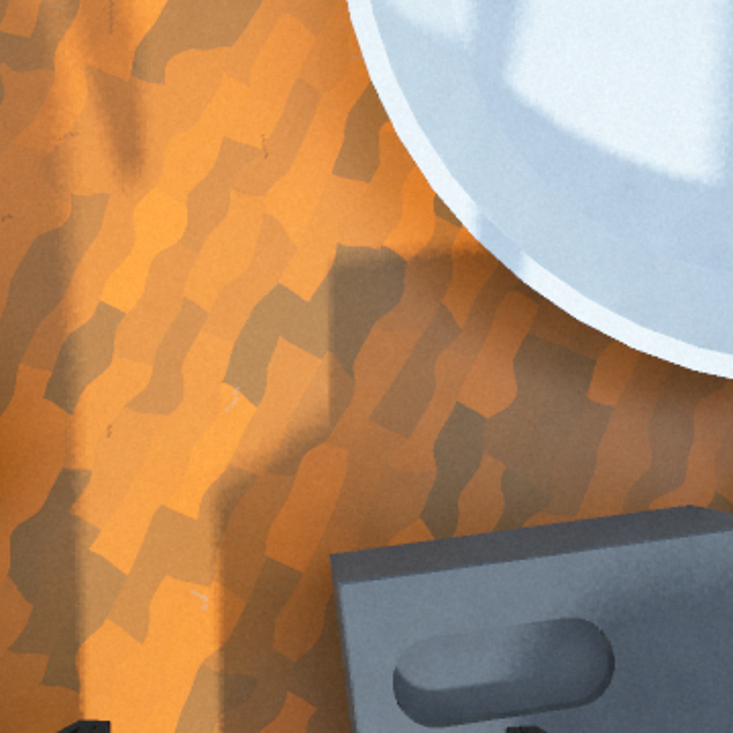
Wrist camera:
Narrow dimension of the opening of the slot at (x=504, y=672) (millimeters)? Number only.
17
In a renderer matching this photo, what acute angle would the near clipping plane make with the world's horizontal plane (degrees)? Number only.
7
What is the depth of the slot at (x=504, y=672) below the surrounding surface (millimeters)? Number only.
3
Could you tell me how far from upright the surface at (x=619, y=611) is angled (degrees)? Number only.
90
